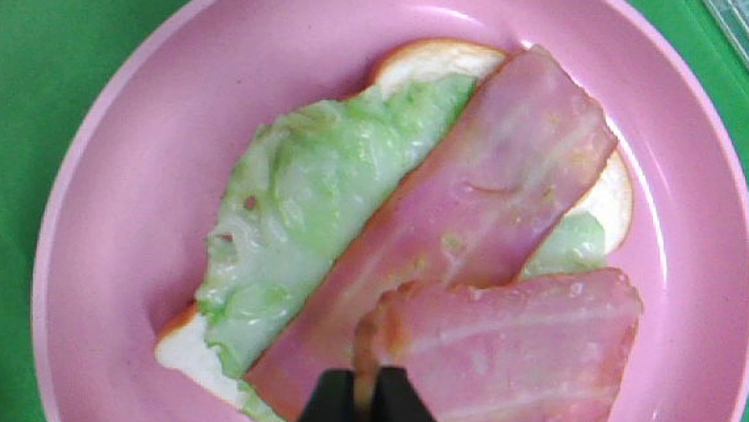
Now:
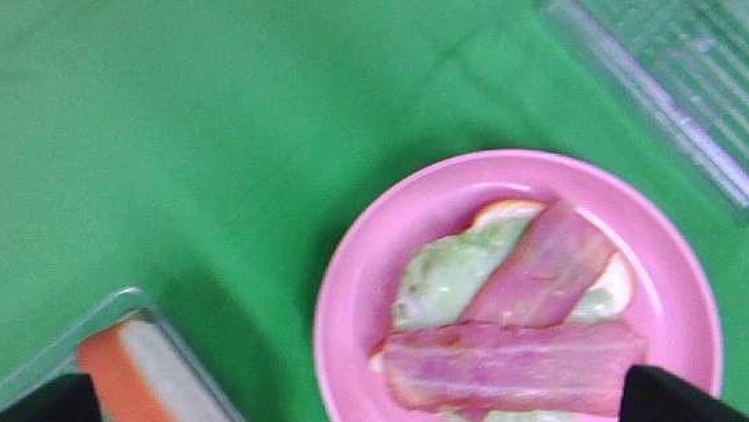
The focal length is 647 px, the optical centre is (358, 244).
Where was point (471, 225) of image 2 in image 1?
[369, 83]
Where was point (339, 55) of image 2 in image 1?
out of view
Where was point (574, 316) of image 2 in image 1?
[541, 260]
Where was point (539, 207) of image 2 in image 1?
[495, 56]
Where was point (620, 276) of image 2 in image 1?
[617, 191]
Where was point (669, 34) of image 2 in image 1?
out of view
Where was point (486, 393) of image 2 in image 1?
hidden
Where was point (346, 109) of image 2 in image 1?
out of view
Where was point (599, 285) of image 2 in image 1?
[584, 206]
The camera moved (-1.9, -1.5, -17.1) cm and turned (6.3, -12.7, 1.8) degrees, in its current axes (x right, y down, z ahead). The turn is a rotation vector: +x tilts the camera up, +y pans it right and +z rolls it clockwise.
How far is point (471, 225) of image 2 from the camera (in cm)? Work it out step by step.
Same point in image 1: (369, 83)
Lens distortion: small
Corrected for the turn = (369, 83) rotated by (-6.3, 12.7, -1.8) degrees = (510, 151)
Parallax in y = 151 - 225 = -74 px
Pixels from centre = 151 - 244 = -93 px
Depth = (focal length * move down - pixels from centre * move ahead) / parallax = (647 * (-1.5) - (-93) * (-17.1)) / (-74) = (-970.5 - 1590.3) / (-74) = -2560.8 / (-74) = 34.6 cm
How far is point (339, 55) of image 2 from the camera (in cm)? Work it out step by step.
Same point in image 1: out of view, so can't triangulate
Depth by eye: about 38.8 cm
